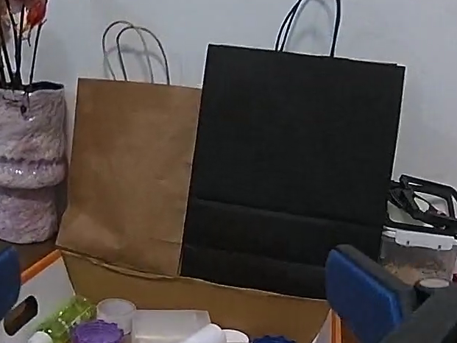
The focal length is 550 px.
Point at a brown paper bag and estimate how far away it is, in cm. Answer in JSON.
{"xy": [135, 131], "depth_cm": 77.6}
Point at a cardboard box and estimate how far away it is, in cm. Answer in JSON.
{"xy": [61, 274], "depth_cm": 61.6}
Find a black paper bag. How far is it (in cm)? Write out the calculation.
Pixel: (298, 135)
Endpoints: (192, 160), (388, 185)
Size in the image = √((388 - 192)² + (185 - 160)²) = 198 px
True size ≈ 24.9 cm
Depth = focal length × true size / size in the image = 550 × 24.9 / 198 = 69.2 cm
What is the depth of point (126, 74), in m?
0.830
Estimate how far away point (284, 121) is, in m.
0.662
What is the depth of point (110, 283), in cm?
61.5
